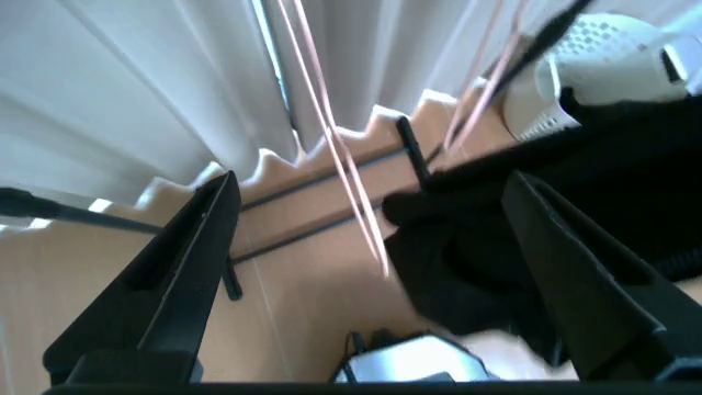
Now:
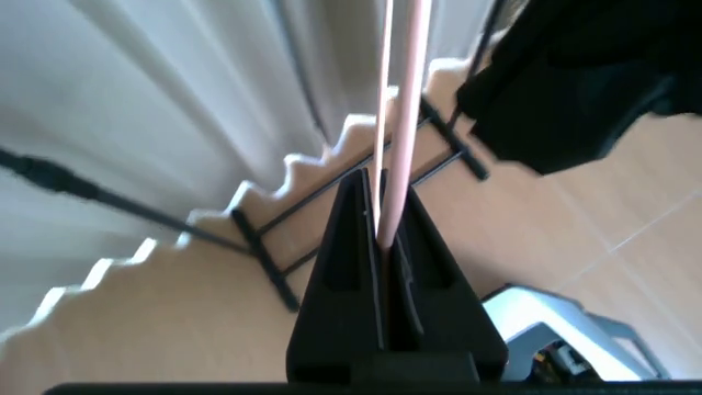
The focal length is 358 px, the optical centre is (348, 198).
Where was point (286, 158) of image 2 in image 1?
[261, 150]
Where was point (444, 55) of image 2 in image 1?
[438, 89]
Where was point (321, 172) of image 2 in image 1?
[293, 173]
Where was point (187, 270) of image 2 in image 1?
[138, 234]
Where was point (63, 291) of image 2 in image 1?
[5, 226]
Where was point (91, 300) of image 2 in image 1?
[36, 239]
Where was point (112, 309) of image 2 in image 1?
[54, 255]
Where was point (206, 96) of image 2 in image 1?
[188, 100]
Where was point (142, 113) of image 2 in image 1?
[118, 106]
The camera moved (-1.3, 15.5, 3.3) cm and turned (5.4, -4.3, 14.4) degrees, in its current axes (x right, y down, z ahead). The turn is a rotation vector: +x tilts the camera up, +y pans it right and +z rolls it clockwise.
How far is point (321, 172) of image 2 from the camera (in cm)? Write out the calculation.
In image 1: (293, 173)
Lens distortion: small
Without the rotation = (293, 173) rotated by (-5.4, 4.3, -14.4) degrees = (320, 217)
Disparity in y = 217 − 172 = 45 px
Pixels from centre = 217 − 198 = 19 px
Depth = (focal length × move down − pixels from centre × move ahead) ÷ disparity = (358 × 15.5 − 19 × 3.3) ÷ 45 = (5549 − 62.7) ÷ 45 = 5486.3 ÷ 45 = 121.9 cm
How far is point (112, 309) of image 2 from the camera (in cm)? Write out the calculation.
In image 1: (54, 255)
Lens distortion: small
Without the rotation = (54, 255) rotated by (-5.4, 4.3, -14.4) degrees = (115, 353)
Disparity in y = 353 − 309 = 44 px
Pixels from centre = 353 − 198 = 155 px
Depth = (focal length × move down − pixels from centre × move ahead) ÷ disparity = (358 × 15.5 − 155 × 3.3) ÷ 44 = (5549 − 511.5) ÷ 44 = 5037.5 ÷ 44 = 114.5 cm
